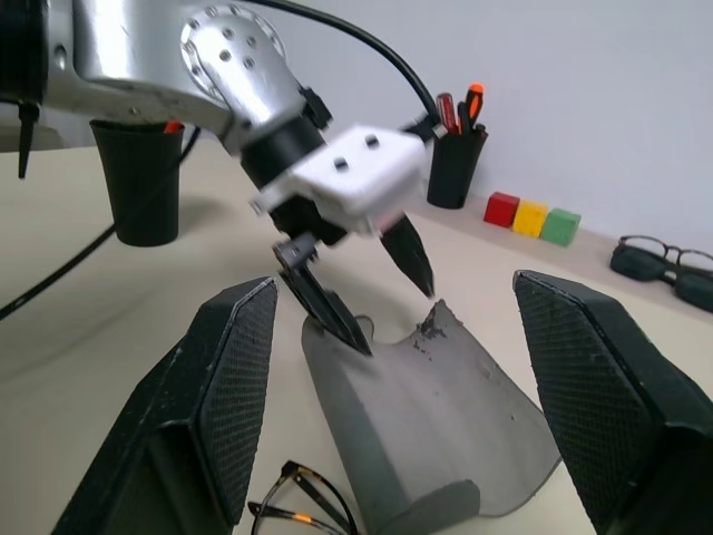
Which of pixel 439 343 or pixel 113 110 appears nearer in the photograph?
pixel 113 110

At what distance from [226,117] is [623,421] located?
0.743ft

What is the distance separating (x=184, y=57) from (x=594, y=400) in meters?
0.227

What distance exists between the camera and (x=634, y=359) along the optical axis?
0.064 metres

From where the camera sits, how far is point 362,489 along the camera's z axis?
21.3cm

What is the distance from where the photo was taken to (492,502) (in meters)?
0.231

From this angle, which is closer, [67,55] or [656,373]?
[656,373]

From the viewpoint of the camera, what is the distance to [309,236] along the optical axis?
258 mm

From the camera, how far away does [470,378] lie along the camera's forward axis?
29.7 cm

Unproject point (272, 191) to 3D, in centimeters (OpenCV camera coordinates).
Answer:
(-4.4, -4.1, 23.8)

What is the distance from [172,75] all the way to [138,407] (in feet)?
0.646

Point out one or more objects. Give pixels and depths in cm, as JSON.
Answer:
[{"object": "case", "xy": [447, 424], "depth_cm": 27.0}]

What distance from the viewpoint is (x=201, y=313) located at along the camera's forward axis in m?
0.077

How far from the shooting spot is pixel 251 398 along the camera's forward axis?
0.081 meters

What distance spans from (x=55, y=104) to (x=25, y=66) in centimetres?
1.9

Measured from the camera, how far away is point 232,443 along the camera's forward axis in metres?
0.070

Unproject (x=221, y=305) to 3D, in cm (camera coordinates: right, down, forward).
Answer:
(-2.4, 0.7, 7.9)

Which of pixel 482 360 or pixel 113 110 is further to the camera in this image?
pixel 482 360
